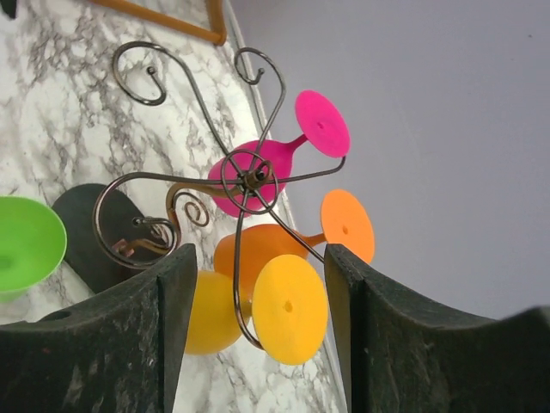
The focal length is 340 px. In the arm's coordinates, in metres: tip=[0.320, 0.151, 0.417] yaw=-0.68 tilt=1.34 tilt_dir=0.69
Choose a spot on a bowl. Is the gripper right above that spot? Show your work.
Bowl: at (33, 234)
Where the gripper would land: (62, 313)
Error right in the image ≈ -0.061 m
Error up in the image ≈ 0.065 m
Image right, in the arm's axes = (cos(yaw), sin(yaw)) = (cos(-0.68), sin(-0.68)) = (0.778, -0.629)
Image up, in the arm's axes = (-sin(yaw), cos(yaw)) = (0.629, 0.778)
Move = error right · image right + error up · image up = -0.061 · (0.778, -0.629) + 0.065 · (0.629, 0.778) = (-0.007, 0.089) m
Goal = tip + move = (0.320, 0.151) + (-0.007, 0.089) = (0.313, 0.240) m
Distance to move = √((-0.007)² + 0.089²) = 0.089 m
Lined up (within 0.02 m)? 0.089 ≥ 0.02, so no
